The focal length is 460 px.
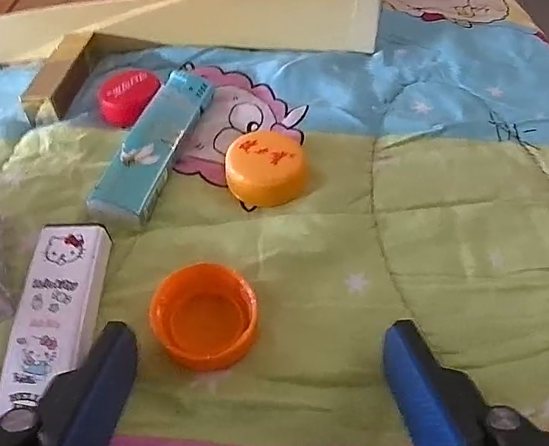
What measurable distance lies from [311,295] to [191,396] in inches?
1.88

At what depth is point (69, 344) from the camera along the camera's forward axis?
0.389 feet

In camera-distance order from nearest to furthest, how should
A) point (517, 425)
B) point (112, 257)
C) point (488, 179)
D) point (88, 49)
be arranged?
point (517, 425) < point (112, 257) < point (488, 179) < point (88, 49)

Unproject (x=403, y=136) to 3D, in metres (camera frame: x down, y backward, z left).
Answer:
(-0.036, -0.185, -0.055)

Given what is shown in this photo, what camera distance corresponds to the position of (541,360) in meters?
0.12

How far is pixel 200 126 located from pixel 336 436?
0.13m

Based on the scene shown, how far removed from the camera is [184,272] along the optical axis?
13.2 cm

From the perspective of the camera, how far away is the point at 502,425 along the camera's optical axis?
7.3 centimetres

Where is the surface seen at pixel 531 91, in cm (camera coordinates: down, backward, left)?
(-7.0, -21.0, -14.0)

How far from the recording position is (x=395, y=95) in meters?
0.20

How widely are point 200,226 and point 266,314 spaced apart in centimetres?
4.1

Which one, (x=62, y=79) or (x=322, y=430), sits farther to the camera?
(x=62, y=79)

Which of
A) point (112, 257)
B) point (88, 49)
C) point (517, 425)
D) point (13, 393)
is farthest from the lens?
point (88, 49)

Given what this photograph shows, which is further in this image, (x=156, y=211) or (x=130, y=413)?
(x=156, y=211)

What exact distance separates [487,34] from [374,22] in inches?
3.72

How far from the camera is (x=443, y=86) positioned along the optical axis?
21.0 cm

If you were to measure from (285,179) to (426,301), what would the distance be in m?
0.06

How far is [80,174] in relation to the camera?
0.17 m

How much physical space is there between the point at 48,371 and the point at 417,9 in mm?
286

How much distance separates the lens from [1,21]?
0.21 meters

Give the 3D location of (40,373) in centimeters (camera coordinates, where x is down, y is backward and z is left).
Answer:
(4.4, -11.2, 6.7)

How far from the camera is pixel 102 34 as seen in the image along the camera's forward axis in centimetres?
22.1

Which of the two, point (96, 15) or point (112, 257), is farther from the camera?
point (96, 15)
